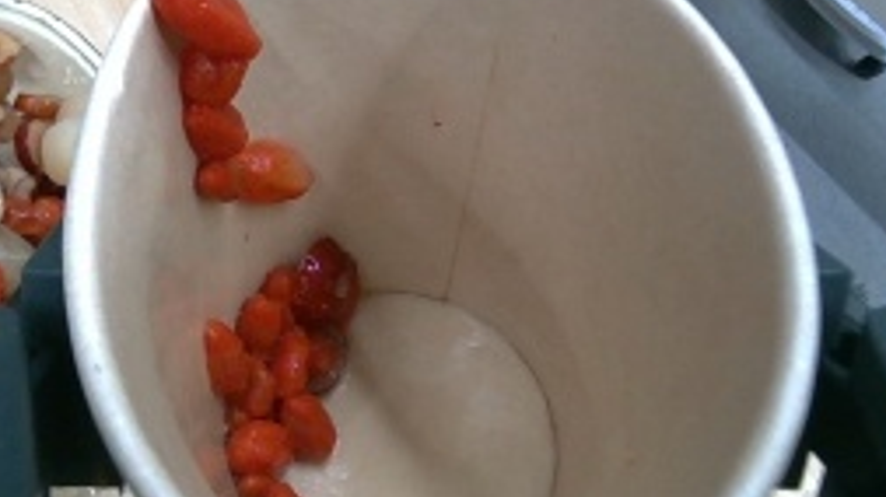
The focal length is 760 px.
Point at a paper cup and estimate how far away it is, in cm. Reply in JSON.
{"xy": [509, 96], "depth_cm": 12.1}
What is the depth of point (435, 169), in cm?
14.4
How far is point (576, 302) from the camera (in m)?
0.13
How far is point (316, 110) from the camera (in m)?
0.13
